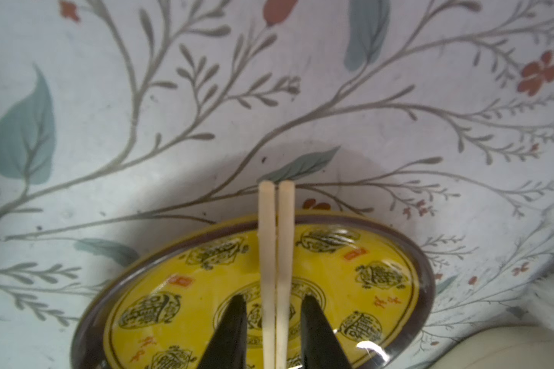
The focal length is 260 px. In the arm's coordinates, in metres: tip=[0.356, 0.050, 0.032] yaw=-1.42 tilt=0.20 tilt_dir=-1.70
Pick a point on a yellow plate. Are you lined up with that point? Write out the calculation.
Yellow plate: at (378, 258)
Spot straight below the gripper: (274, 311)
Offset right in the image ≈ 0.048 m
Offset up in the image ≈ 0.003 m
Image right, in the arm's axes = (cos(yaw), sin(yaw)) = (cos(-1.42), sin(-1.42)) = (0.150, -0.989)
Image up, in the arm's axes = (-sin(yaw), cos(yaw)) = (0.989, 0.150)
Move = offset right × image right + offset up × image up = 0.048 × (0.150, -0.989) + 0.003 × (0.989, 0.150) = (0.010, -0.047) m
Target = tip + move = (0.356, 0.050) + (0.010, -0.047) = (0.366, 0.003) m
Length of the move = √(0.010² + (-0.047)²) = 0.048 m
Lined up (within 0.02 m)? 0.048 ≥ 0.02, so no
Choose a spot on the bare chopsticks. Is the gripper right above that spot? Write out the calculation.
Bare chopsticks: at (286, 251)
Spot straight below the gripper: (274, 311)
Offset right in the image ≈ 0.004 m
Offset up in the image ≈ 0.026 m
Image right, in the arm's axes = (cos(yaw), sin(yaw)) = (cos(-1.42), sin(-1.42)) = (0.150, -0.989)
Image up, in the arm's axes = (-sin(yaw), cos(yaw)) = (0.989, 0.150)
Move = offset right × image right + offset up × image up = 0.004 × (0.150, -0.989) + 0.026 × (0.989, 0.150) = (0.026, 0.000) m
Target = tip + move = (0.356, 0.050) + (0.026, 0.000) = (0.382, 0.050) m
Length of the move = √(0.026² + 0.000²) = 0.026 m
Lined up (within 0.02 m)? 0.026 ≥ 0.02, so no
